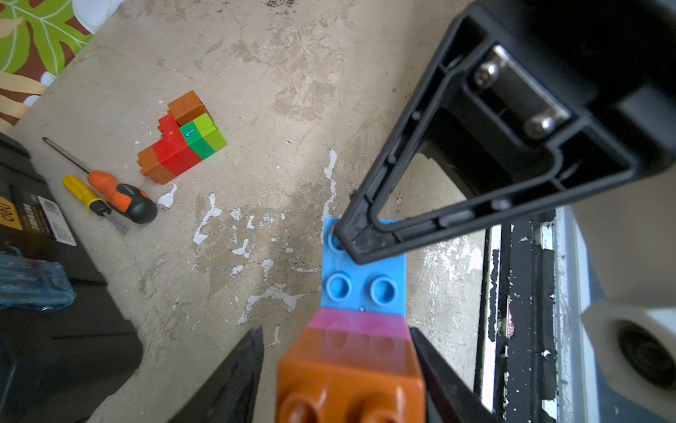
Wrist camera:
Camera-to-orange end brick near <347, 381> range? Roughly 6 centimetres.
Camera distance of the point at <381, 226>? 8 centimetres from the camera.
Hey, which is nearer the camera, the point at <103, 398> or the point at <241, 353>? That's the point at <241, 353>.
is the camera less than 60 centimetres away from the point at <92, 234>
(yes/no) yes
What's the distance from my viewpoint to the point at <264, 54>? Depth: 38 centimetres.
